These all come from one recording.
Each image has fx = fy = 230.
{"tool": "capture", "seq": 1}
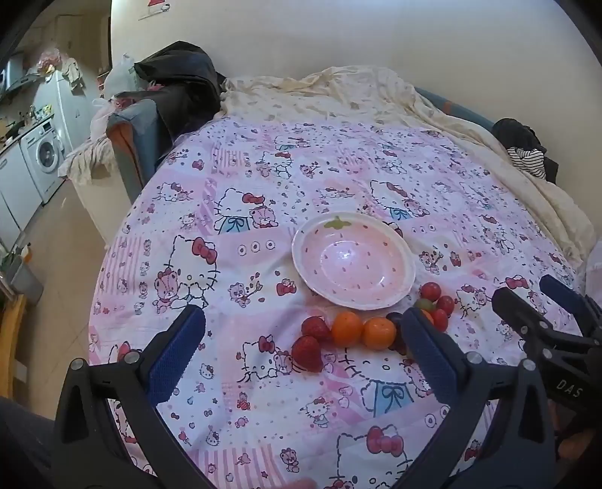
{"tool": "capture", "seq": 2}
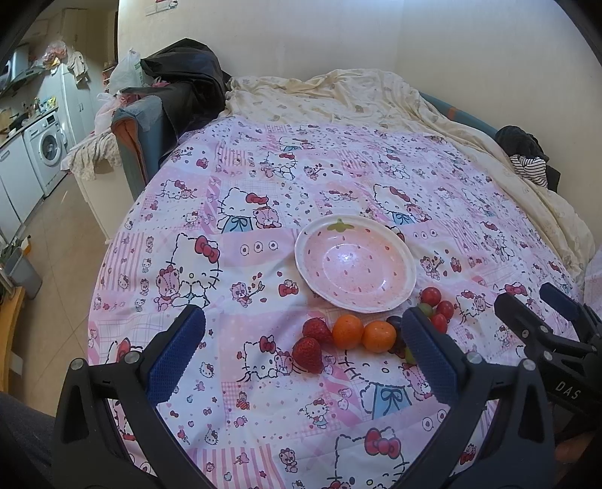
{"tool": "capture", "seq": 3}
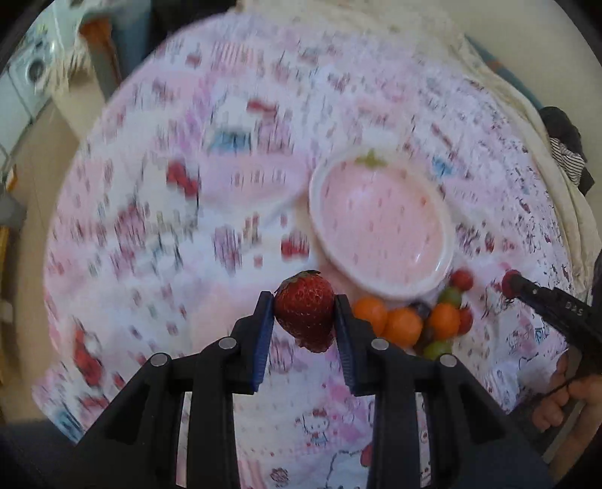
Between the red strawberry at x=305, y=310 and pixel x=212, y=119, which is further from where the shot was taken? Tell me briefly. Pixel x=212, y=119 is further.
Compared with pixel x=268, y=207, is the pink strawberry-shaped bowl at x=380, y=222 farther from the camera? Yep.
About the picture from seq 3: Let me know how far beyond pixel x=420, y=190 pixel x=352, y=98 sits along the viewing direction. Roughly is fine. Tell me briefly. Close to 57 millimetres.
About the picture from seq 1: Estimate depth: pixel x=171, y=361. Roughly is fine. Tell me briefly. Pixel x=171, y=361 sits about 69 millimetres away.
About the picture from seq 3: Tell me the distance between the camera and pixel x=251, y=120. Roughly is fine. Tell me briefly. It's roughly 264 millimetres from the lens.
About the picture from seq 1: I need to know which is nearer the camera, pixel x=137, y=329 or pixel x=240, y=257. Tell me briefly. That would be pixel x=137, y=329.
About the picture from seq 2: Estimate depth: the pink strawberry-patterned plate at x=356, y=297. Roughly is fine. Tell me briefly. It's 327 millimetres away.
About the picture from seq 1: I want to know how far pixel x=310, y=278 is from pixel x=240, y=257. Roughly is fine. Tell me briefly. It comes to 112 millimetres.
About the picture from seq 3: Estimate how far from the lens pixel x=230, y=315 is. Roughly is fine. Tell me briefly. That's 181 millimetres.
